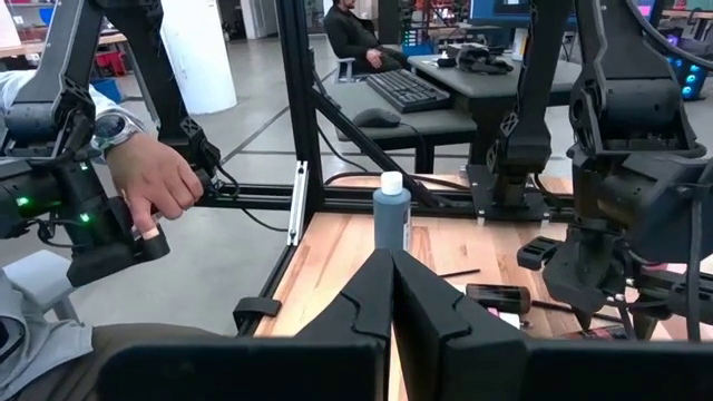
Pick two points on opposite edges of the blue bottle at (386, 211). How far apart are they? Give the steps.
Actual size: about 4.7 cm
Opposite edges: (373, 211), (410, 211)
Size in pixels = 410 - 373 = 37 px
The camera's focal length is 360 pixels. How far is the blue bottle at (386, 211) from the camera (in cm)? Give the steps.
Distance = focal length * actual size / size in pixels = 360 * 4.7 / 37 = 45.7 cm
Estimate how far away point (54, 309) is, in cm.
75.8
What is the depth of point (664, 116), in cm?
30.0
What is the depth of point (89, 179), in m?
0.387
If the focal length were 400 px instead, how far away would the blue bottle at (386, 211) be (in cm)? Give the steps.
Distance = focal length * actual size / size in pixels = 400 * 4.7 / 37 = 50.8 cm
